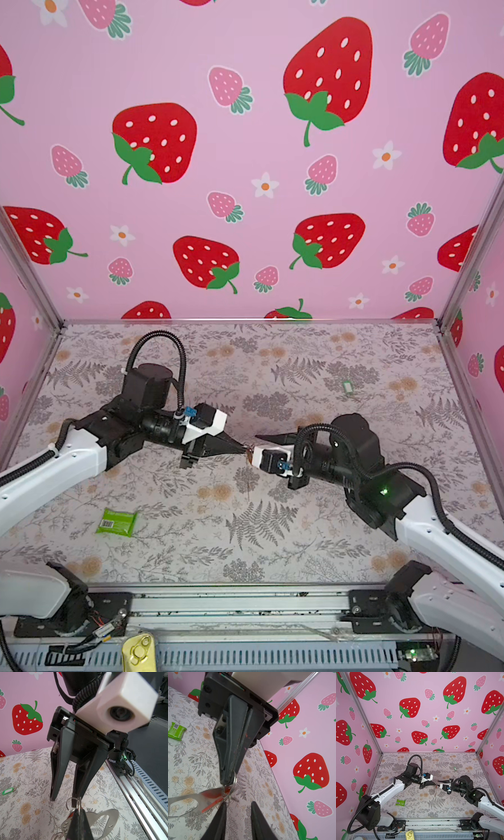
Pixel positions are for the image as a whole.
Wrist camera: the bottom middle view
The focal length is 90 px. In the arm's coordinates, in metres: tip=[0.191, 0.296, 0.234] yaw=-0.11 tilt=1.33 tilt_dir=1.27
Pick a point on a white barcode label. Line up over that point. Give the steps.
White barcode label: pixel (176, 726)
Going straight down, the gripper lands at: (177, 836)
Gap right in the picture ≈ -0.135 m
Gap up in the picture ≈ 0.296 m
Picture right, in the arm's axes = (cos(yaw), sin(yaw)) = (cos(-0.11), sin(-0.11)) = (0.994, -0.110)
Picture up, in the arm's axes = (-sin(yaw), cos(yaw)) = (0.110, 0.994)
Move = gap right × picture right + gap up × picture up = -0.135 × (0.994, -0.110) + 0.296 × (0.110, 0.994) = (-0.102, 0.309) m
Goal = tip + move = (0.191, 0.296) + (-0.102, 0.309) = (0.089, 0.605) m
Distance to move = √((-0.102)² + 0.309²) = 0.325 m
Lined up before the move (within 0.02 m)? 0.325 ≥ 0.02, so no
